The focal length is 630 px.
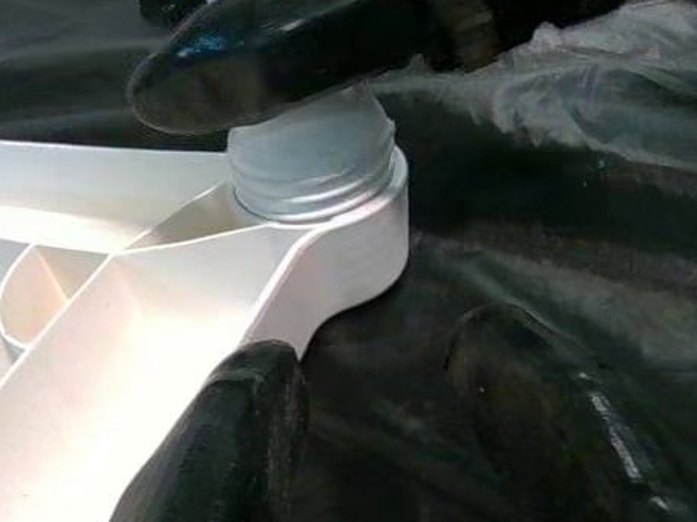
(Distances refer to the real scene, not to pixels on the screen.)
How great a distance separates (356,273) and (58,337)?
84 mm

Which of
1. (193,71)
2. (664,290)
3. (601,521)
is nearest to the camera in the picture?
(601,521)

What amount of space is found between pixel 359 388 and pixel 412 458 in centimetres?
2.8

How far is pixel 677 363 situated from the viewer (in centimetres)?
16.9

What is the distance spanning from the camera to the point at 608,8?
132 millimetres

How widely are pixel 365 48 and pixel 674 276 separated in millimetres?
122

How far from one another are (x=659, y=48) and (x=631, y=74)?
0.104ft

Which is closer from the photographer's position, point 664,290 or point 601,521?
point 601,521

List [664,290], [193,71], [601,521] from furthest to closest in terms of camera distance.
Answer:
[664,290], [193,71], [601,521]

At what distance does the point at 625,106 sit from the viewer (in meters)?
0.247

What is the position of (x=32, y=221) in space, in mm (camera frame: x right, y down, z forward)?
(-128, -16, 247)

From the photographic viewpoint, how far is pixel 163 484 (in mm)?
62

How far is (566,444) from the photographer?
0.069 meters

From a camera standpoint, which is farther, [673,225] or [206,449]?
[673,225]

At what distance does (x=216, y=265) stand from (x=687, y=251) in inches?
5.62

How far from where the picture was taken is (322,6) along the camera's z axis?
12.5 centimetres

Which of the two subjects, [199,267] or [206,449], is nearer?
[206,449]

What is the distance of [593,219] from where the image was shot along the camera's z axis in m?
0.212

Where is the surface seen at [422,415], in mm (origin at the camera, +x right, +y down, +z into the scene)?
(21, 44, 176)

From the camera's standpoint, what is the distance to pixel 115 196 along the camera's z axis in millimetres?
232

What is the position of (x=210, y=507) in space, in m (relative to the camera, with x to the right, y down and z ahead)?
(-0.013, 0.024, 0.060)

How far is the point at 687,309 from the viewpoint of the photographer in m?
0.182

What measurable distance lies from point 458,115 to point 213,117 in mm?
141
